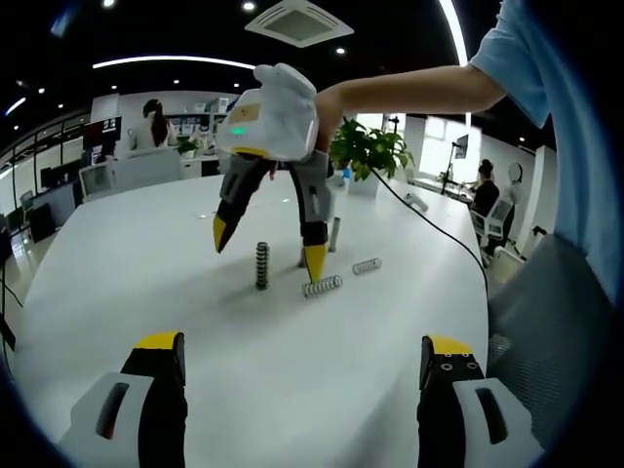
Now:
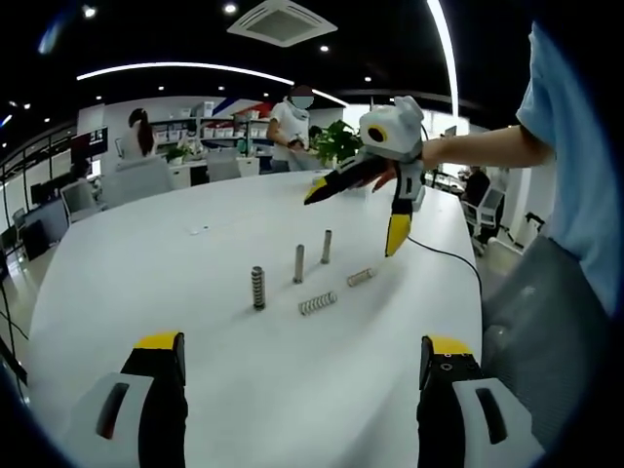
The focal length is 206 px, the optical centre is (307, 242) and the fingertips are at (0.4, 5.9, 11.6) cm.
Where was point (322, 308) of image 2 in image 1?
[327, 292]
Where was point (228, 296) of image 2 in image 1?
[231, 276]
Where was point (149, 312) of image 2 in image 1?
[150, 290]
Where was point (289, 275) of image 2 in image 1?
[294, 258]
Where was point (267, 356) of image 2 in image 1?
[267, 335]
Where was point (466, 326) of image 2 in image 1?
[471, 323]
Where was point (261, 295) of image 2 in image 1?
[265, 273]
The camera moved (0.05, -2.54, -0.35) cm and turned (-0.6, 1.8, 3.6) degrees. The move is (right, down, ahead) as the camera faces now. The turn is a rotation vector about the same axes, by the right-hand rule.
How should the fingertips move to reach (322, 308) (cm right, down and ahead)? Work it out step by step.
In image 1: (327, 292)
Lens distortion: small
Without the rotation = (327, 292) rotated by (0.6, -1.8, -3.6) degrees = (323, 288)
Shift in y = 288 - 308 = -20 px
Pixels from centre = 288 - 242 = 46 px
Depth = (focal length · move down - pixels from centre · move ahead) / shift = (206 · (-2.54) - 46 · (-0.35)) / (-20) = (-523.24 - (-16.1)) / (-20) = -507.14 / (-20) = 25.4 cm
Right of the camera ≈ 2.0 cm
Down from the camera ≈ 8.5 cm
Offset = (right, down, depth) - fingertips = (2.0, 8.5, 25.4) - (0.4, 5.9, 11.6) = (1.6, 2.6, 13.8) cm
Would closing now pinch that exact spot? no
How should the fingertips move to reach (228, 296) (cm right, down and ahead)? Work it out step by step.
In image 1: (231, 276)
Lens distortion: too large to triangulate
Estimated depth ≈ 25.8 cm
Right of the camera ≈ -10.7 cm
Down from the camera ≈ 7.4 cm
Offset = (right, down, depth) - fingertips = (-10.7, 7.4, 25.8) - (0.4, 5.9, 11.6) = (-11.1, 1.5, 14.2) cm
Would closing now pinch that exact spot? no
